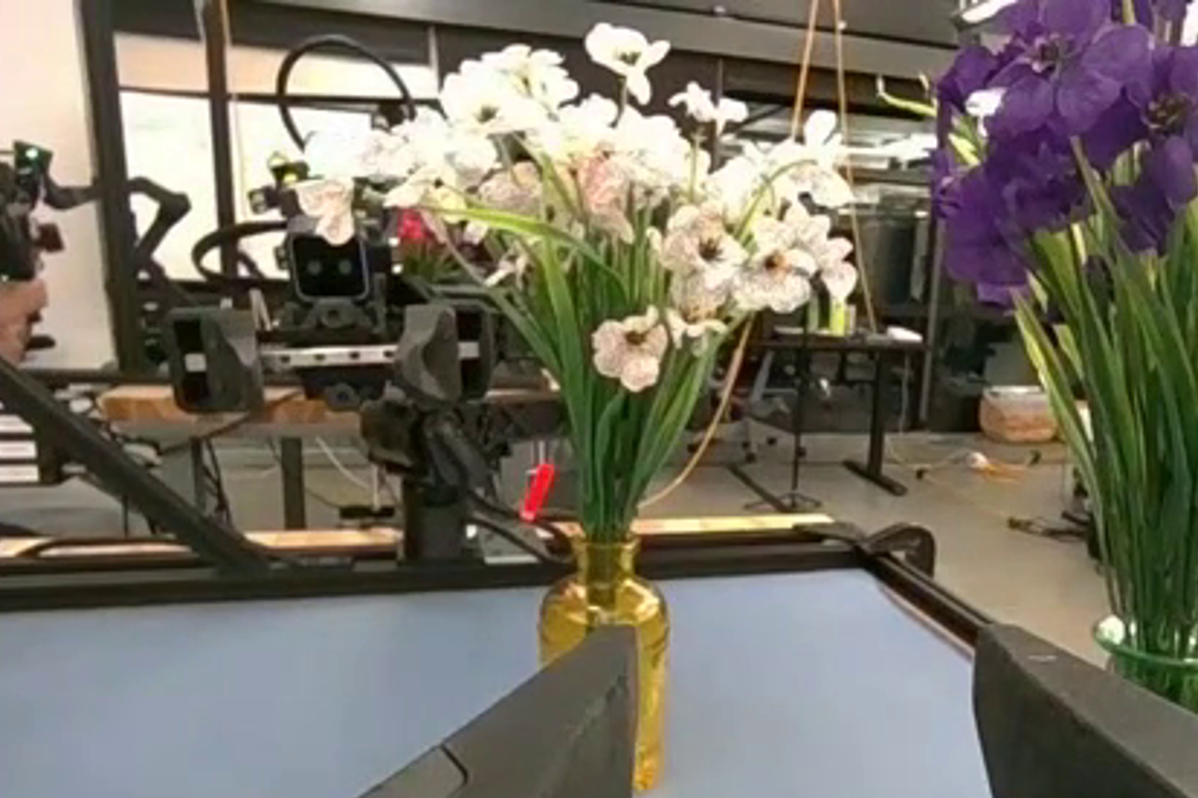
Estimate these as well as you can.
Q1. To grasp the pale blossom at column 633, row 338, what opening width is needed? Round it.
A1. 3 cm.

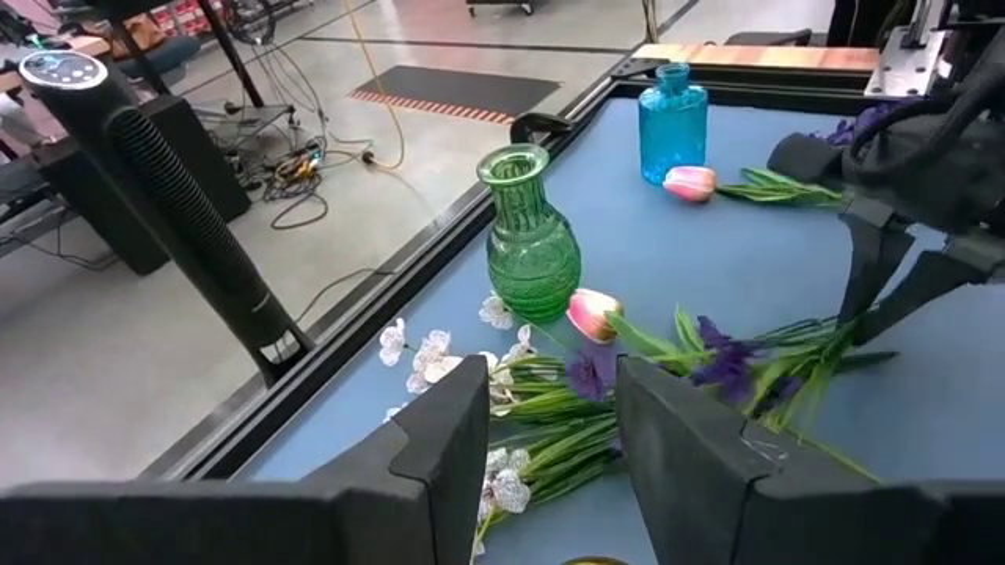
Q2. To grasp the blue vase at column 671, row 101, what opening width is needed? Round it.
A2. 6 cm.

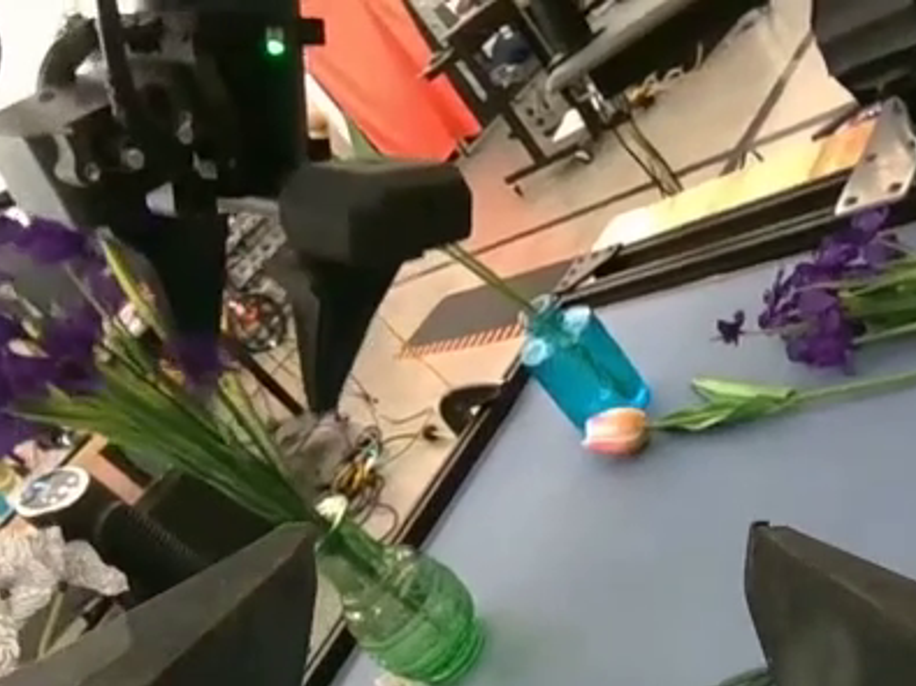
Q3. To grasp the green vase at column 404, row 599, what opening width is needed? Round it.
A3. 7 cm.

